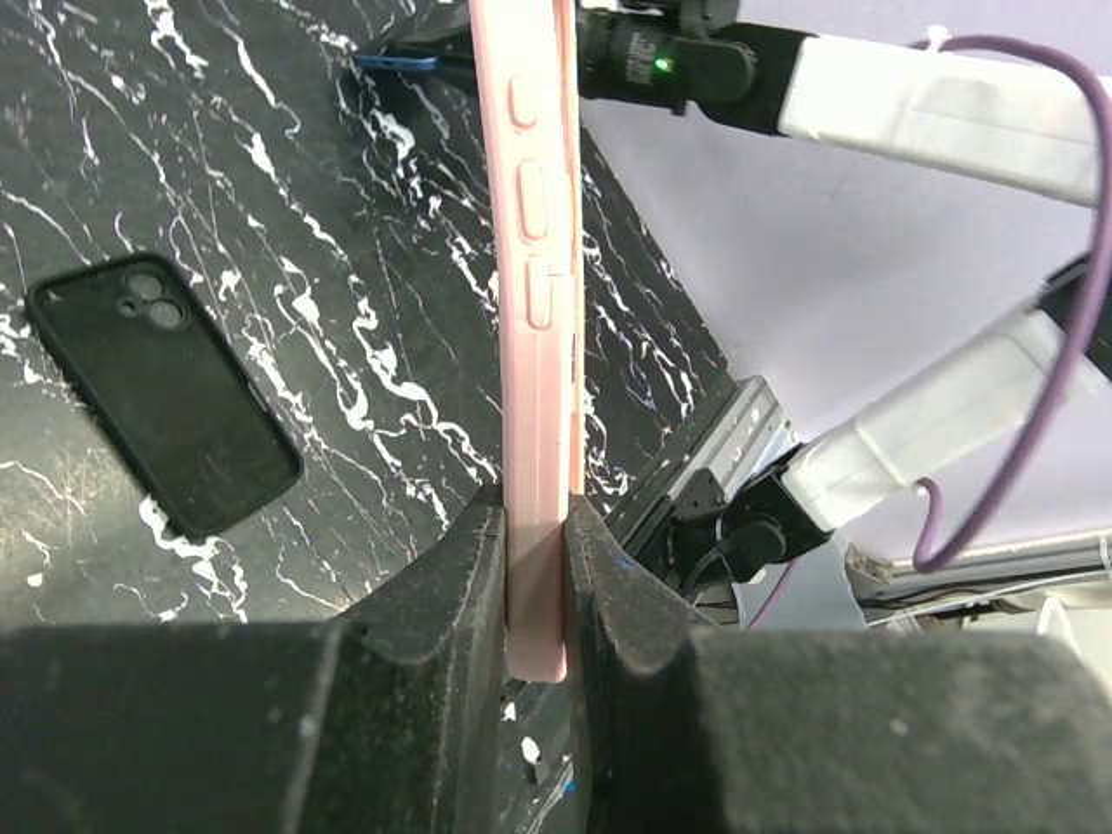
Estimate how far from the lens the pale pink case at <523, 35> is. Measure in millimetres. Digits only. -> 98
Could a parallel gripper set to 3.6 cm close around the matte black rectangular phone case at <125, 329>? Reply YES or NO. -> NO
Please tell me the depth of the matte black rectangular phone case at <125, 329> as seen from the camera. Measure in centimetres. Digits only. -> 35.4
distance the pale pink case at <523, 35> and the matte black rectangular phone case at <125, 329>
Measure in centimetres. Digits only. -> 33.5
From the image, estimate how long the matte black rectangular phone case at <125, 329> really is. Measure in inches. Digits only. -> 6.0
